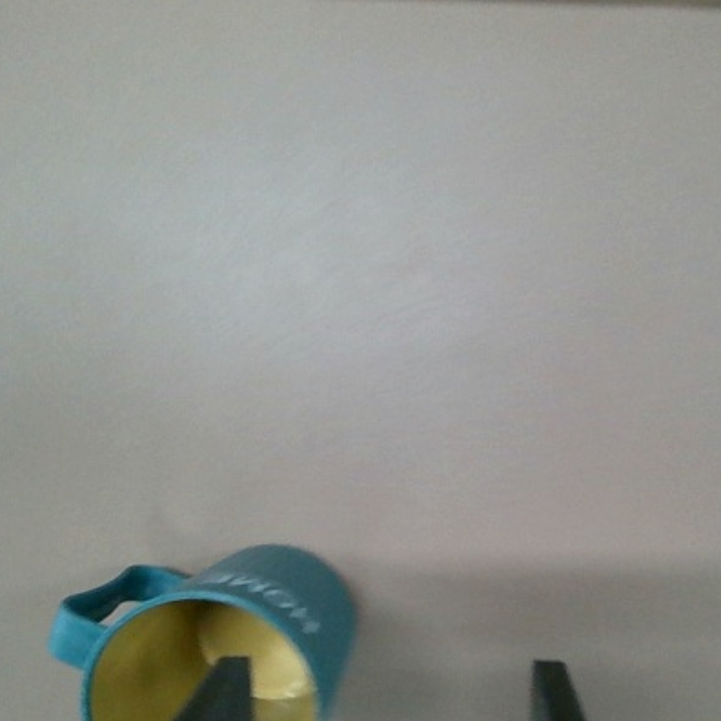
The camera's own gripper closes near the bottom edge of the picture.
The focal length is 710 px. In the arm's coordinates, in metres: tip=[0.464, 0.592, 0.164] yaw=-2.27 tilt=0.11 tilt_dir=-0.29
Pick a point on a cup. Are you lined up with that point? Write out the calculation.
Cup: pixel (294, 614)
Where the gripper would land: (432, 557)
Gap right in the picture ≈ -0.047 m
Gap up in the picture ≈ -0.006 m
Picture right, in the arm's axes = (cos(yaw), sin(yaw)) = (cos(-2.27), sin(-2.27)) = (-0.644, -0.765)
Picture up, in the arm's axes = (-sin(yaw), cos(yaw)) = (0.765, -0.644)
Move = gap right · picture right + gap up · picture up = -0.047 · (-0.644, -0.765) + (-0.006) · (0.765, -0.644) = (0.026, 0.040) m
New position = tip + move = (0.464, 0.592) + (0.026, 0.040) = (0.490, 0.632) m
Distance to move = √(0.026² + 0.040²) = 0.048 m
Lined up (within 0.02 m)? 0.048 ≥ 0.02, so no
